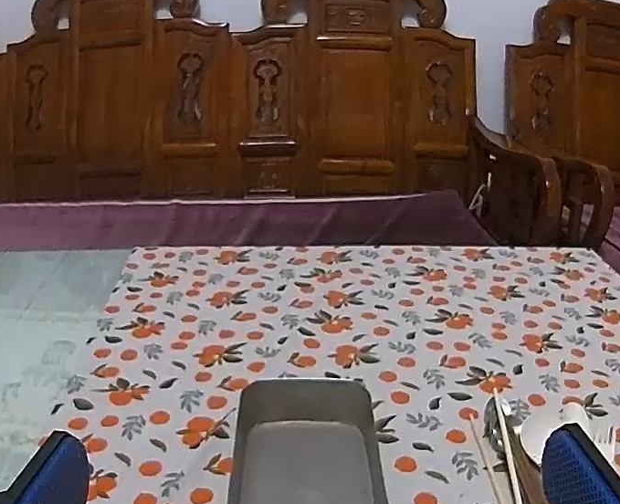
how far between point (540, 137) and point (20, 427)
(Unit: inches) 61 in
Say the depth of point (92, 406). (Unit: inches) 22 in
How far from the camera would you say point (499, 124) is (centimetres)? 163 cm
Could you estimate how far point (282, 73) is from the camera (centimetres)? 153 cm
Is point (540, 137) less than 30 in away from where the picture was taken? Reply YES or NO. NO
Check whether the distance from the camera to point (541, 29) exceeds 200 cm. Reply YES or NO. NO
